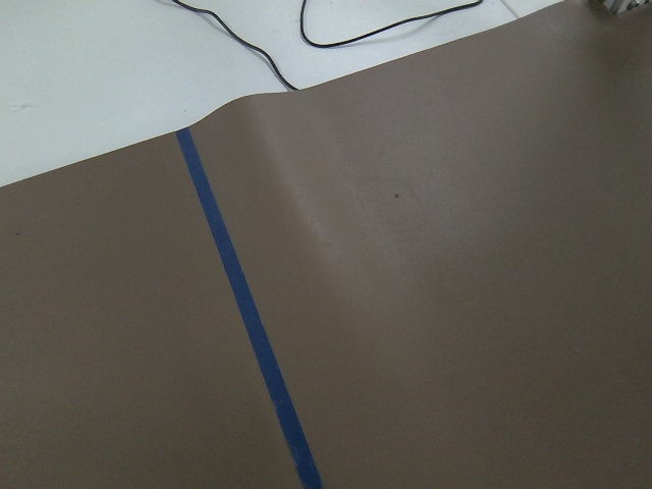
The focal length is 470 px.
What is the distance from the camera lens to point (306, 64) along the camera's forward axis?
53.0 cm

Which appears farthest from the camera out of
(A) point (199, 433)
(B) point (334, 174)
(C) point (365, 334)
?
(B) point (334, 174)

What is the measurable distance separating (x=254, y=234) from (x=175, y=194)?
6.5 centimetres

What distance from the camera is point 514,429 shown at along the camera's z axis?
255 mm

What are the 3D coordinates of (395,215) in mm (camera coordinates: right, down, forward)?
(46, -21, 317)

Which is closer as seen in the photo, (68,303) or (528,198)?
(68,303)

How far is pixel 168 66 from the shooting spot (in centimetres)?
52.9

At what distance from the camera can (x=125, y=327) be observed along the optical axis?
0.284m

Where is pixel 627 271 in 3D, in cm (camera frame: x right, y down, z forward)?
(18.8, 1.5, 29.6)

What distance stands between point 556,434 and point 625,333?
0.076 metres

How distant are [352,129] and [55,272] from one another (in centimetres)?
22.3

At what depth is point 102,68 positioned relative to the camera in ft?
1.734

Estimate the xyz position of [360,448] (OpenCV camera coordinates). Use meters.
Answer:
(0.018, 0.107, 0.252)

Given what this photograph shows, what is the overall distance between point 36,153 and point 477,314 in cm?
44.8

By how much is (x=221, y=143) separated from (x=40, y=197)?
130mm

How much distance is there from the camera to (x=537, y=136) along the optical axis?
0.346 m

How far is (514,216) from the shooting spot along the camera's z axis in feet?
1.035

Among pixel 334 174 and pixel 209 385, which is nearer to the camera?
pixel 209 385

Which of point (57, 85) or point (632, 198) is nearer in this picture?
point (632, 198)

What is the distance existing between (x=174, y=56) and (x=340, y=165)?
31.4 centimetres

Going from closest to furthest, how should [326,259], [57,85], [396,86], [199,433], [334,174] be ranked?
[199,433]
[326,259]
[334,174]
[396,86]
[57,85]

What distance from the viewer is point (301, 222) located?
0.315 m

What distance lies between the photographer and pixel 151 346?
10.96 inches
